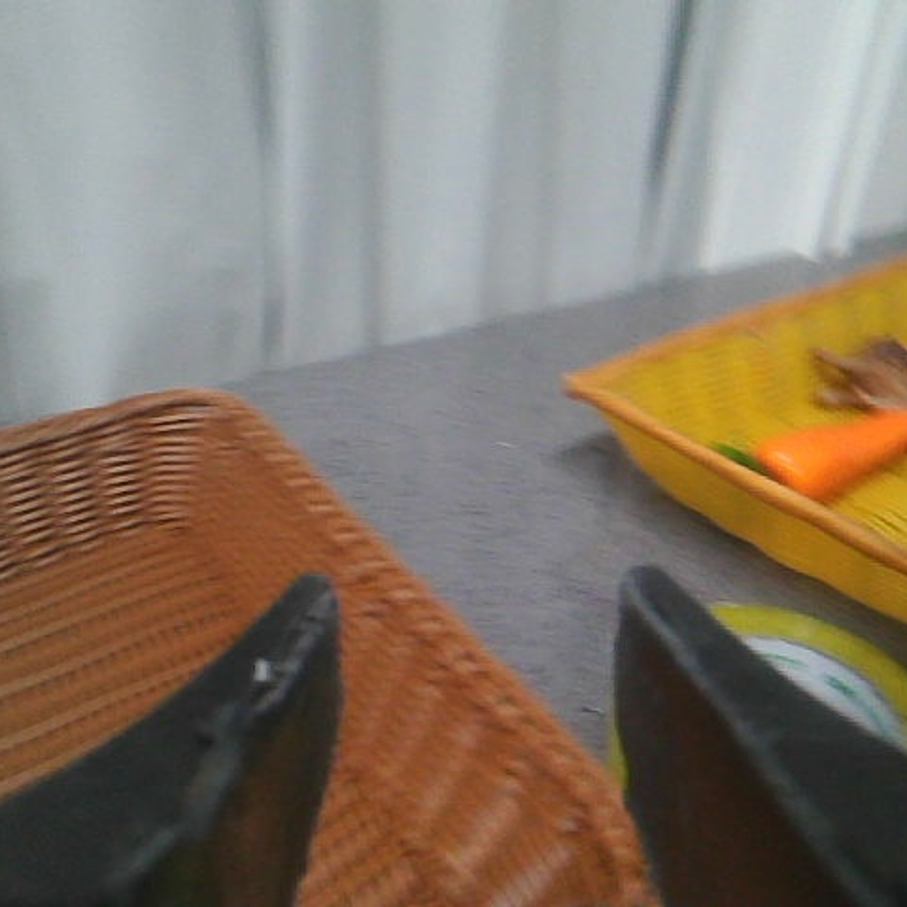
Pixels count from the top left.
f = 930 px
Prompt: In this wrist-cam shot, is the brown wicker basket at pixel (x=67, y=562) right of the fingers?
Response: No

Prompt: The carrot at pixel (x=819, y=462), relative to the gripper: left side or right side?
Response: Easy: right.

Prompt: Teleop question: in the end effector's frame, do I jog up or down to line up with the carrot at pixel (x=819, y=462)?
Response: You'd move down.

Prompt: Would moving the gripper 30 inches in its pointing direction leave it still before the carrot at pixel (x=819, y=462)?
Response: No

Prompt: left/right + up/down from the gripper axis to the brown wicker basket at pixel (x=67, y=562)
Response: You'd move 7.2 inches left and 5.5 inches down.

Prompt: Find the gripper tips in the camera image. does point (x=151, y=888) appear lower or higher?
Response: Point (x=151, y=888) is lower in the camera image.

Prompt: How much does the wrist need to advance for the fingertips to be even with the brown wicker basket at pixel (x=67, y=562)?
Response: 11.1 inches more.

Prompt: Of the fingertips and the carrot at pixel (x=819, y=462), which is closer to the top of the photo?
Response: The carrot at pixel (x=819, y=462) is nearer the top of the photo than the fingertips.

